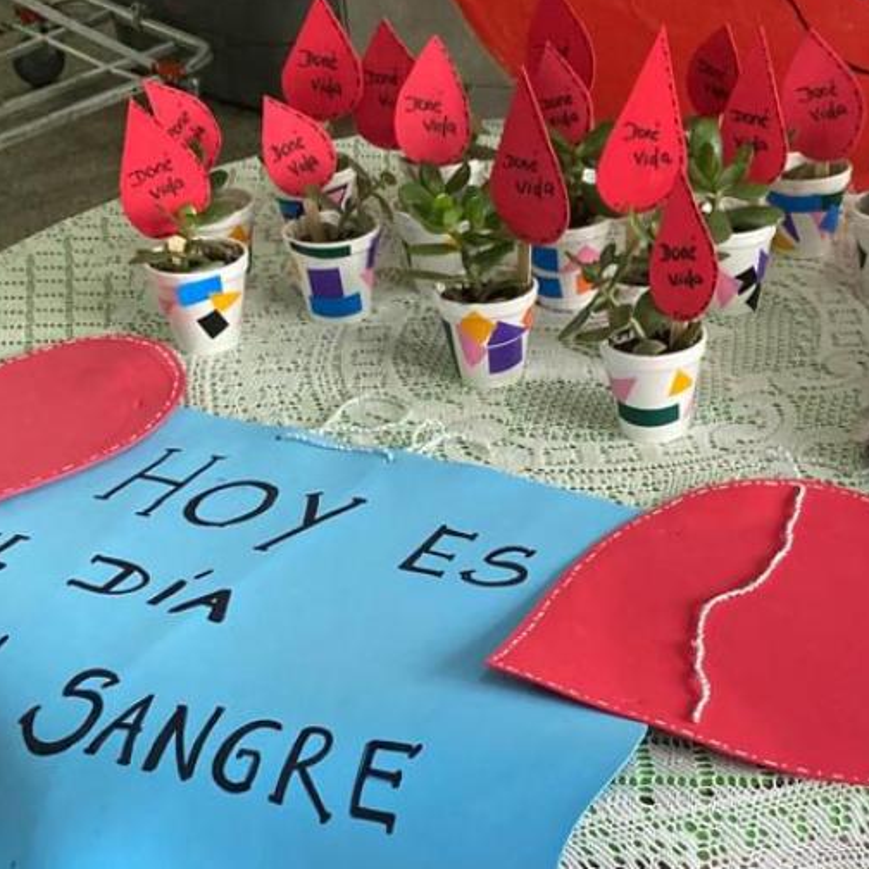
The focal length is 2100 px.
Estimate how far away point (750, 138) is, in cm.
139.3
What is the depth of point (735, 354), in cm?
139.5
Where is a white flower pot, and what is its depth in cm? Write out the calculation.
Location: (654, 392)
Opposite edges: (637, 354), (671, 440)
Span in the image = sqrt((671 - 637)**2 + (440 - 354)**2) = 92 px
Actual span ~ 5.6 cm
Distance = focal length * actual span / span in the image = 2100 * 5.6 / 92 = 127.8 cm
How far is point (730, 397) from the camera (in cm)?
133.9
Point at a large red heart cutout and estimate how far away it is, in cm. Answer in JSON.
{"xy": [800, 645], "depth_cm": 109.5}
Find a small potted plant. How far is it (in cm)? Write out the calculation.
Location: (640, 340)
Opposite edges: (625, 219), (666, 440)
Span in the image = sqrt((666 - 625)**2 + (440 - 219)**2) = 225 px
Actual span ~ 13.7 cm
Distance = focal length * actual span / span in the image = 2100 * 13.7 / 225 = 127.9 cm
